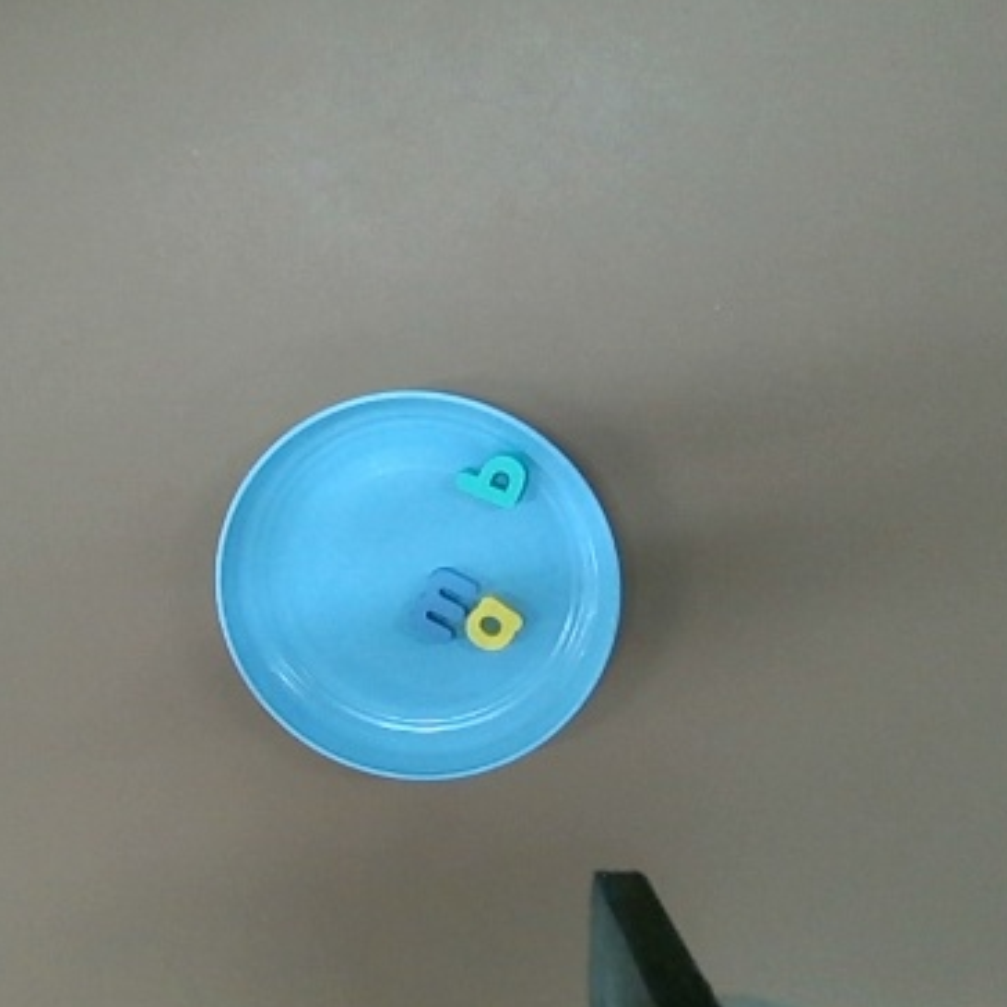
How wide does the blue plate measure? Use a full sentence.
The real width of the blue plate is roughly 19 cm.
